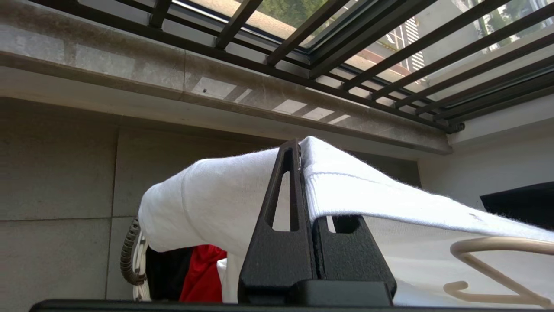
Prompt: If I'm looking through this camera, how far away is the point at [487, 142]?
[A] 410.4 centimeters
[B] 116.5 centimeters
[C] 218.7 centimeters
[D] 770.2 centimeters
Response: B

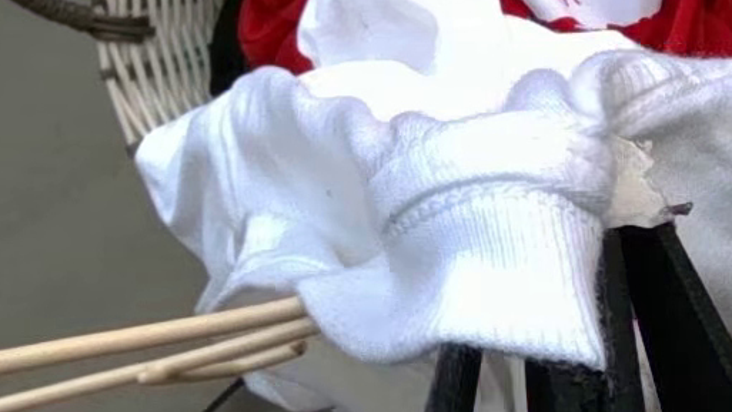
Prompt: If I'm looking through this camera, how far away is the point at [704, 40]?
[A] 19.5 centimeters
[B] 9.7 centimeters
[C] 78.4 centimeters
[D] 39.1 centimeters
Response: D

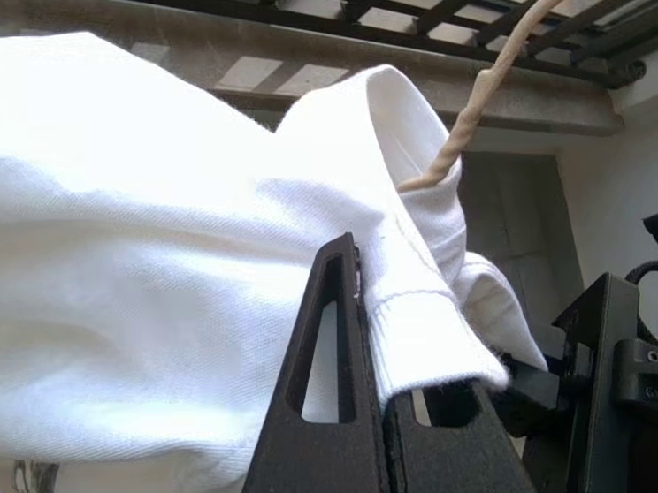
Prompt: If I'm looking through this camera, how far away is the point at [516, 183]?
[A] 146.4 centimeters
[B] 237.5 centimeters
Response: A

